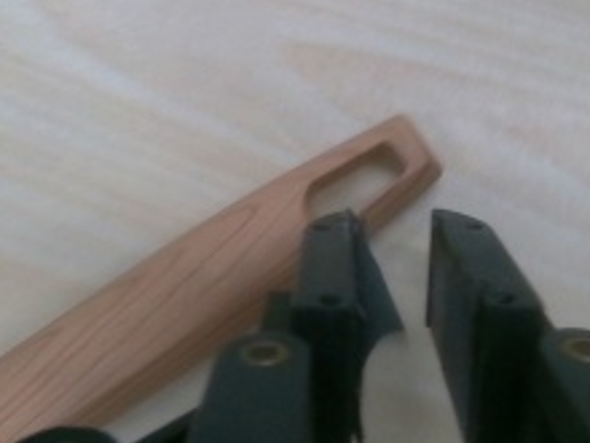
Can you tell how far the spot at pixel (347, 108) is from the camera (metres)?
Maybe 0.144 metres.

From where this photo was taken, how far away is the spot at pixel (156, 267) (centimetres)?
I'd estimate 12.7 centimetres.

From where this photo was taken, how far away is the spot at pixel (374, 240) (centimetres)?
Its depth is about 13.1 centimetres.

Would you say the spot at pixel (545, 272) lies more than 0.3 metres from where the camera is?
nope

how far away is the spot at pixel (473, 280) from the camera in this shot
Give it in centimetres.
The spot at pixel (473, 280) sits about 8.0 centimetres away.

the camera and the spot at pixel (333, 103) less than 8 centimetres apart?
nope

